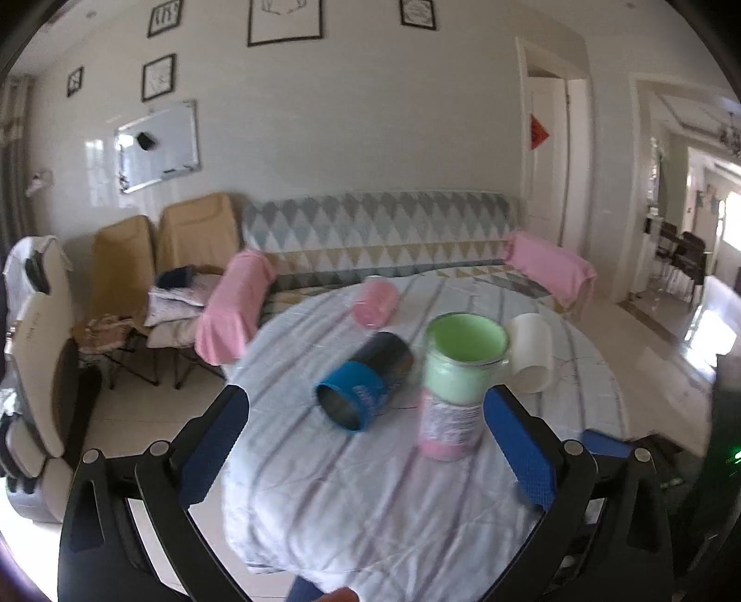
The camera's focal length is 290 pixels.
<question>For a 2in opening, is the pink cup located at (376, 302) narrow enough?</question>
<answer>No.</answer>
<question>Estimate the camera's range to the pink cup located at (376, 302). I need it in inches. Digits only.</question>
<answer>17.3</answer>
